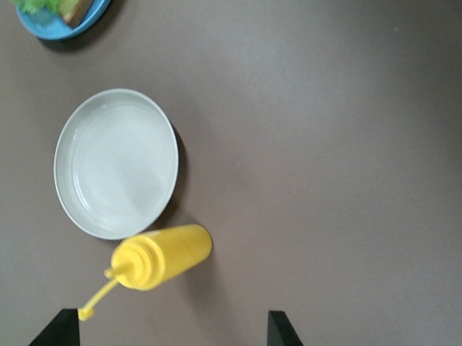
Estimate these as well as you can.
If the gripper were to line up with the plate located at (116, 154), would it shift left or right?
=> left
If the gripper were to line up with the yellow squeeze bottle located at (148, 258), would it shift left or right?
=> left
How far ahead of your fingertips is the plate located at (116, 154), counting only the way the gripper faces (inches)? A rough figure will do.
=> approx. 12 inches
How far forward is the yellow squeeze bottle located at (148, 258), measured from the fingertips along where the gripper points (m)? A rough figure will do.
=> approx. 0.10 meters
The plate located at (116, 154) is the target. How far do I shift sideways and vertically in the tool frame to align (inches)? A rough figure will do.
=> left 4 inches, then up 4 inches
